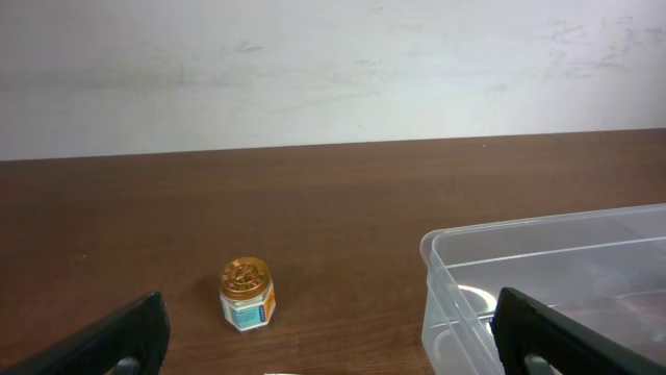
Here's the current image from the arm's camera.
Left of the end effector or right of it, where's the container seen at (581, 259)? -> right
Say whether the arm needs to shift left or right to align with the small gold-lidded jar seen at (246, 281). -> left
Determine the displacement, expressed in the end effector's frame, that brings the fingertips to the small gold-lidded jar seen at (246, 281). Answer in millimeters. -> left: 69 millimeters, down: 111 millimeters, forward: 136 millimeters
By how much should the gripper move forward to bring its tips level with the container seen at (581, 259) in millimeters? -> 155 millimeters
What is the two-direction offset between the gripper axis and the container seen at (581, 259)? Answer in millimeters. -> right: 206 millimeters, down: 104 millimeters
